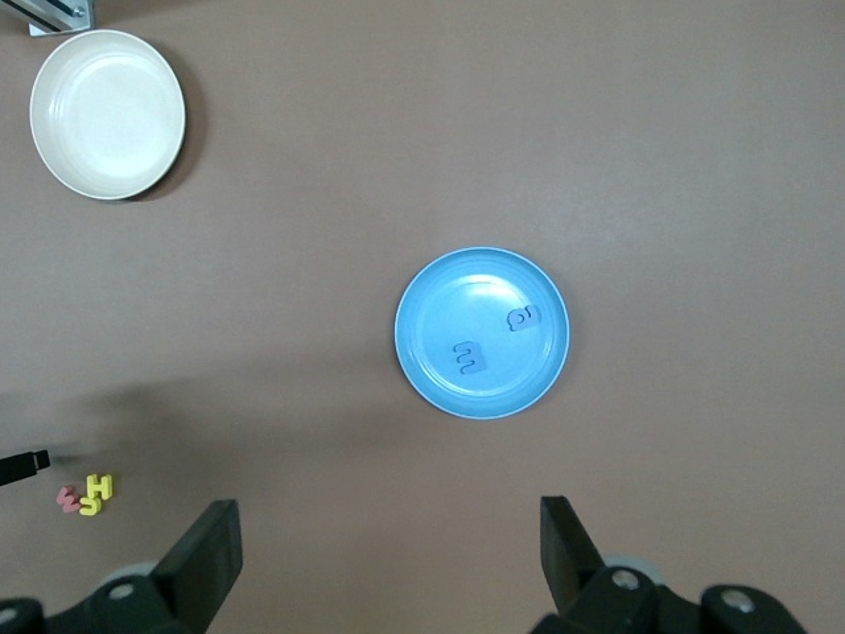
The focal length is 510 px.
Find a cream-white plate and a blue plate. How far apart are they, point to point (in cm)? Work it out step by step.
Cream-white plate: at (107, 105), depth ≈ 62.6 cm
Blue plate: at (482, 322), depth ≈ 59.7 cm
Gap in the image plane ≈ 53.3 cm
Depth gap = 62.6 − 59.7 = 2.9 cm
Straight-line distance = √(gap in the image plane² + depth gap²) = √(53.3² + 2.9²) = 53.4 cm
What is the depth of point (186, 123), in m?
0.621
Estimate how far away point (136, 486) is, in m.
0.669
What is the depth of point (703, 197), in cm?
56.5
